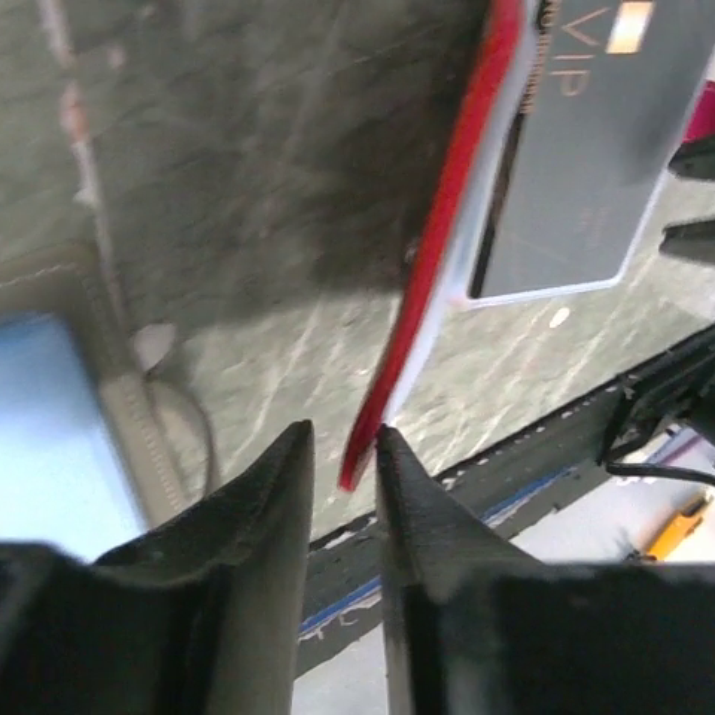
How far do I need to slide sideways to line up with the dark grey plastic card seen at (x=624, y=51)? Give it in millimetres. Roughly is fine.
right: 65mm
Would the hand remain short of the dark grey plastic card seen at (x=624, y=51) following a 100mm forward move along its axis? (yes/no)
no
